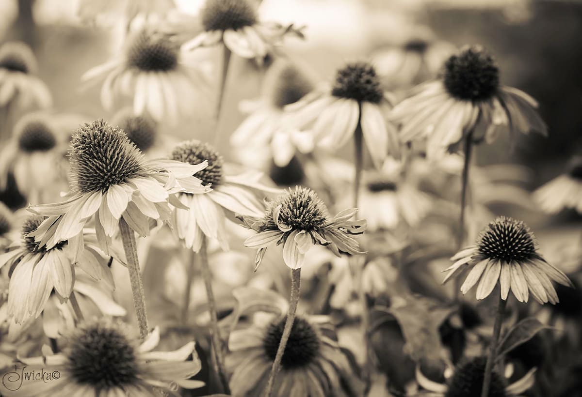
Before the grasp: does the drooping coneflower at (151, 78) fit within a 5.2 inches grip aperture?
yes

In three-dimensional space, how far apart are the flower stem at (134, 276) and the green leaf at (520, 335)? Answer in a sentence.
distance from the flower stem at (134, 276) to the green leaf at (520, 335) is roughly 7.8 inches

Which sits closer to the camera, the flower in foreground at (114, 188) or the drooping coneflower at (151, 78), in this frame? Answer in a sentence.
Of the drooping coneflower at (151, 78) and the flower in foreground at (114, 188), the one nearer the lens is the flower in foreground.

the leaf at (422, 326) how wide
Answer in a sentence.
The breadth of the leaf at (422, 326) is about 1.5 inches.

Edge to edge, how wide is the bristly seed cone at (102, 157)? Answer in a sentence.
The bristly seed cone at (102, 157) is roughly 1.3 inches across.

